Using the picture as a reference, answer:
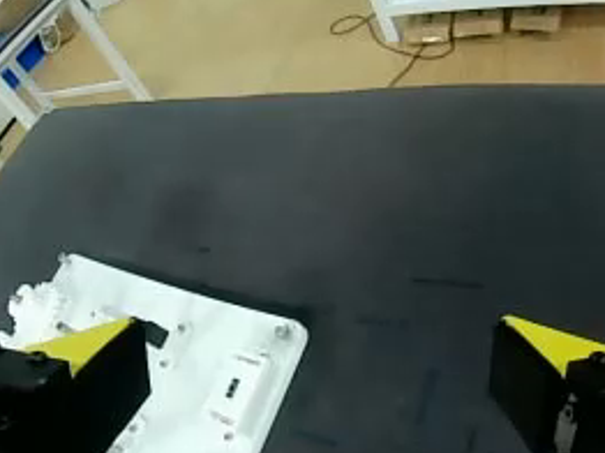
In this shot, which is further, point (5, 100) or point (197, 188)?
point (5, 100)

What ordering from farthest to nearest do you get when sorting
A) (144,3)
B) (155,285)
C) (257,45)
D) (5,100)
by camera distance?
1. (144,3)
2. (257,45)
3. (5,100)
4. (155,285)

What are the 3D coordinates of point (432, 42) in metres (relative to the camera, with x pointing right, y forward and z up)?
(0.441, 1.534, 0.619)

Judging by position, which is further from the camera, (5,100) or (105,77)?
(105,77)

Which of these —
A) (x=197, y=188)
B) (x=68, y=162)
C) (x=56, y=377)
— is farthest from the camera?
(x=68, y=162)

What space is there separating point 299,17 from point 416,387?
202.4 centimetres

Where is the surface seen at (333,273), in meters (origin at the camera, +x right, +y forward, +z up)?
(0.021, 0.334, -0.032)

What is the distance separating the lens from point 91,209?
51.9cm

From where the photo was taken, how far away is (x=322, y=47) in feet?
5.914

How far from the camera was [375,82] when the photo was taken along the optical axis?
5.075ft

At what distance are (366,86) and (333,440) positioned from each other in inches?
56.28

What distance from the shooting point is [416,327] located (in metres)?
0.284

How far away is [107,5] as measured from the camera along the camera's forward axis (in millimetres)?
3469

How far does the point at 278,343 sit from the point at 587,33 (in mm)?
1445

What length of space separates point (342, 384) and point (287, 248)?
0.390 ft

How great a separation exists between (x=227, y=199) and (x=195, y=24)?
2.370 m

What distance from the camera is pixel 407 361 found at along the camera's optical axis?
0.901ft

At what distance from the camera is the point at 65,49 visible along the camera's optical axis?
11.143 ft

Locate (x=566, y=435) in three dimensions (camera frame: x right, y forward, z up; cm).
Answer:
(4.4, 7.0, -3.8)

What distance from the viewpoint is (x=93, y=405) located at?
0.087 meters

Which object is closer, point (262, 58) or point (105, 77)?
point (262, 58)

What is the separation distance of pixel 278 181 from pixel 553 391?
0.349m

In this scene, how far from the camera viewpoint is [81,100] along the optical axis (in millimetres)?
2653
